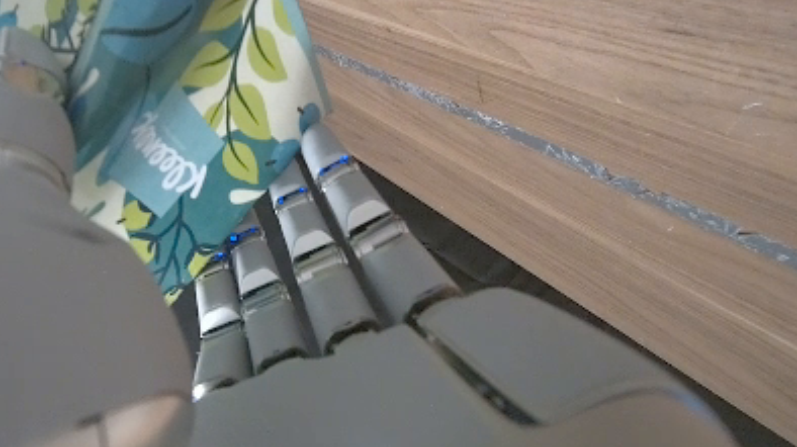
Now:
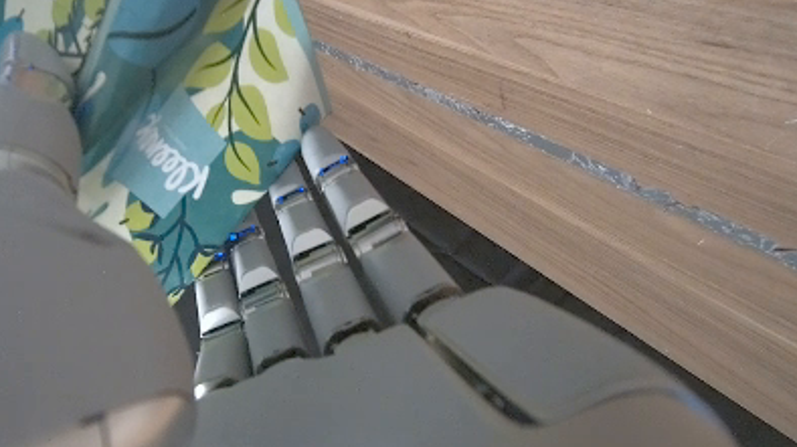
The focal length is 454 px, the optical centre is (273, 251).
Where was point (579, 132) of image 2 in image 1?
[553, 123]
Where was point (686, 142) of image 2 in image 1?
[653, 130]
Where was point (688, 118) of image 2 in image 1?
[654, 106]
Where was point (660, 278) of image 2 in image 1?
[633, 266]
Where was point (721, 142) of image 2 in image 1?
[685, 129]
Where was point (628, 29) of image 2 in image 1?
[595, 19]
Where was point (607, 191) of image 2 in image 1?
[582, 181]
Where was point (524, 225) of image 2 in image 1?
[504, 218]
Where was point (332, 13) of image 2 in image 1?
[315, 9]
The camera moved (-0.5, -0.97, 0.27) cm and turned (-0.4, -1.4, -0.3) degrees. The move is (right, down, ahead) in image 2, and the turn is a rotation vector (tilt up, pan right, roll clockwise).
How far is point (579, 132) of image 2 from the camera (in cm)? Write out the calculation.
Match in image 1: (553, 123)
Lens distortion: small, but non-square pixels can throw off triangulation
Depth by eye: about 33.4 cm
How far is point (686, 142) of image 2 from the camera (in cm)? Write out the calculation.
Match in image 1: (653, 130)
Lens distortion: small, but non-square pixels can throw off triangulation
Depth by eye: about 26.8 cm
